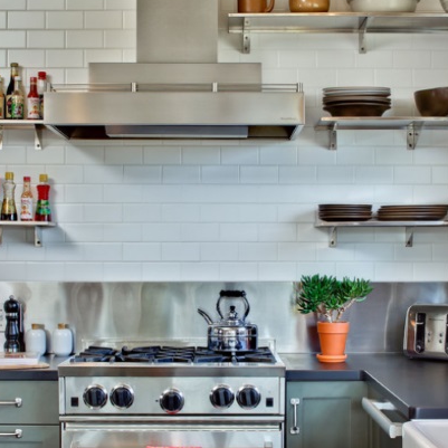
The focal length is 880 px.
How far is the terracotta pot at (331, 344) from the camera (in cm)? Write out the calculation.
Endpoints: (333, 321), (333, 363)
Actual size ~ 17.5 cm
Size in pixels = 363 - 321 = 42 px
Depth = focal length * actual size / size in pixels = 880 * 17.5 / 42 = 366.7 cm
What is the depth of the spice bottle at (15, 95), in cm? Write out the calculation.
Endpoints: (16, 75), (14, 119)
Actual size ~ 18.6 cm
Size in pixels = sqrt((16 - 14)**2 + (119 - 75)**2) = 44 px
Depth = focal length * actual size / size in pixels = 880 * 18.6 / 44 = 372.0 cm
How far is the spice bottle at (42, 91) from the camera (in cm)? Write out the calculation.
Endpoints: (39, 70), (44, 118)
Actual size ~ 20.5 cm
Size in pixels = sqrt((44 - 39)**2 + (118 - 70)**2) = 48 px
Depth = focal length * actual size / size in pixels = 880 * 20.5 / 48 = 375.8 cm
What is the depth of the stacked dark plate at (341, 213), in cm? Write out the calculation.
Endpoints: (317, 212), (372, 212)
Actual size ~ 23.4 cm
Size in pixels = 372 - 317 = 55 px
Depth = focal length * actual size / size in pixels = 880 * 23.4 / 55 = 374.4 cm
